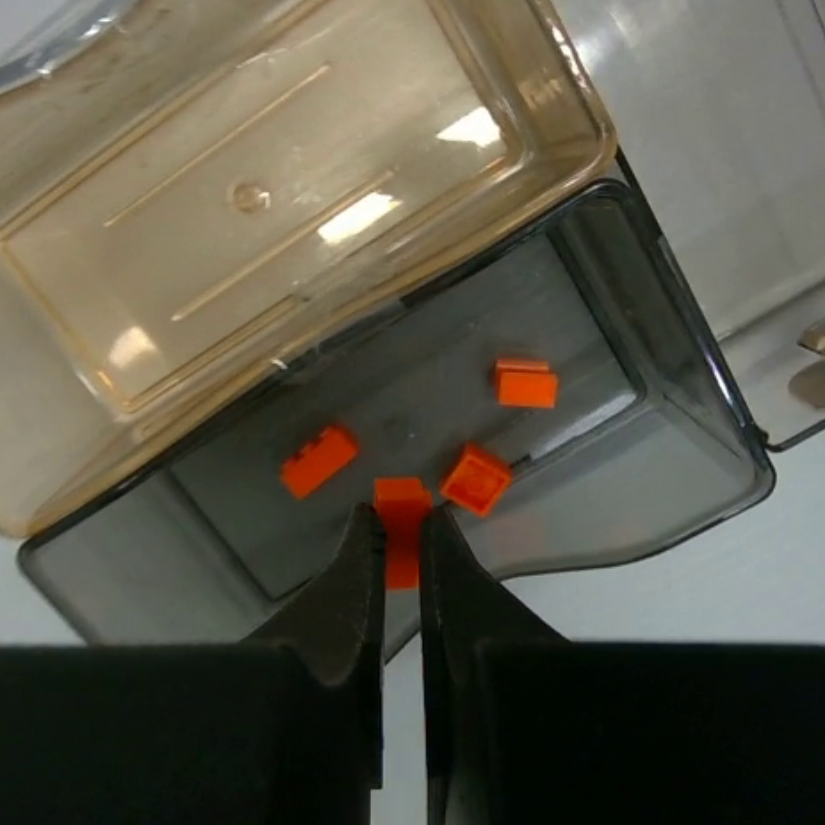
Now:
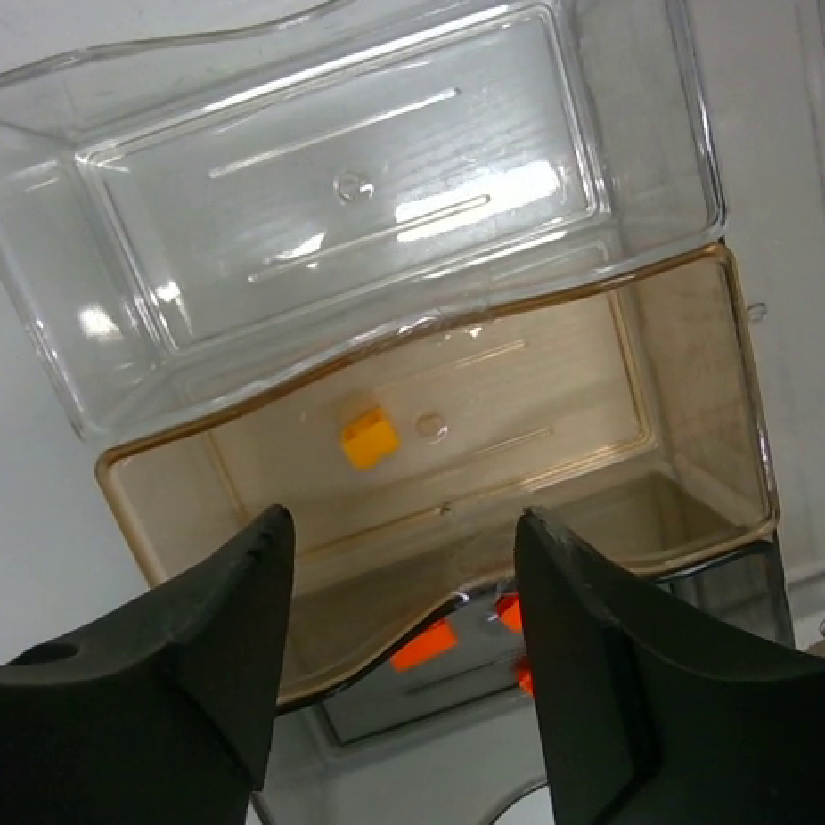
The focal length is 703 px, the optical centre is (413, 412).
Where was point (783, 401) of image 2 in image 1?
[694, 64]
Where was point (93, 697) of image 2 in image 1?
on the gripper
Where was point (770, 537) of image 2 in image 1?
[621, 175]
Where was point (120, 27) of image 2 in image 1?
out of view
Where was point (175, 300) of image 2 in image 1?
moved
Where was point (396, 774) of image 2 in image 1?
hidden
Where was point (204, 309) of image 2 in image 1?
moved
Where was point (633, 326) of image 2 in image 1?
[460, 10]
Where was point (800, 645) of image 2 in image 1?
[791, 377]
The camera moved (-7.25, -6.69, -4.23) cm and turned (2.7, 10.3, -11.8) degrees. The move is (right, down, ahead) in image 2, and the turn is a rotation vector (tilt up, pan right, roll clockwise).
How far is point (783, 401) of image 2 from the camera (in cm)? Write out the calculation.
Match in image 1: (694, 64)
Lens distortion: small
Corrected for the turn = (694, 64) rotated by (-2.7, -10.3, 11.8) degrees = (608, 170)
Disparity in y = 170 − 401 = -231 px
Pixels from centre = 170 − 412 = -242 px
Depth = (focal length × move down − pixels from centre × move ahead) ÷ disparity = (703 × (-6.69) − (-242) × (-4.23)) ÷ (-231) = (-4703.07 − 1023.66) ÷ (-231) = -5726.73 ÷ (-231) = 24.8 cm
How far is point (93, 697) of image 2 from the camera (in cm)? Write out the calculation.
Match in image 1: it moves with the camera, so can't triangulate
Depth ≈ 5.3 cm
